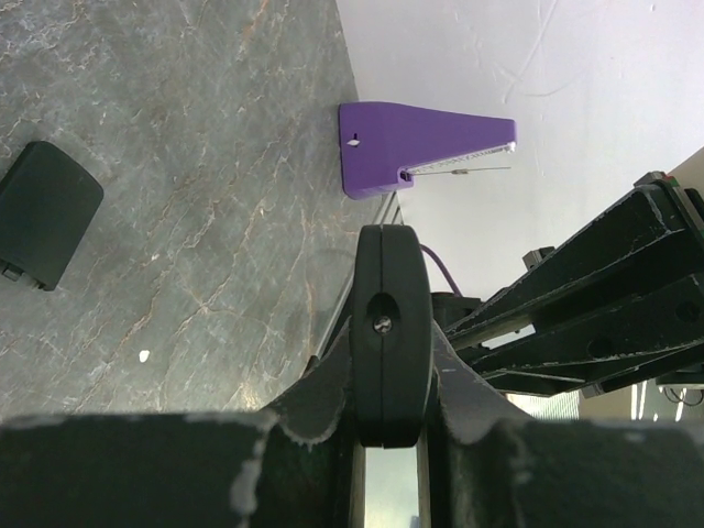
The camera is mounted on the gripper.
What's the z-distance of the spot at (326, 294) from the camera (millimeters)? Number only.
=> 502
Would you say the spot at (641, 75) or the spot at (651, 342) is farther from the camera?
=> spot at (641, 75)
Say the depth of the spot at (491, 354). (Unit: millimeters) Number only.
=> 191
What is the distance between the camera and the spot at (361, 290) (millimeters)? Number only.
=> 77
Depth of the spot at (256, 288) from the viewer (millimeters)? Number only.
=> 381
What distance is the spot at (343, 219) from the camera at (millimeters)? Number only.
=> 561
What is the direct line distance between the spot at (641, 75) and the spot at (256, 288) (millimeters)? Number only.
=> 552
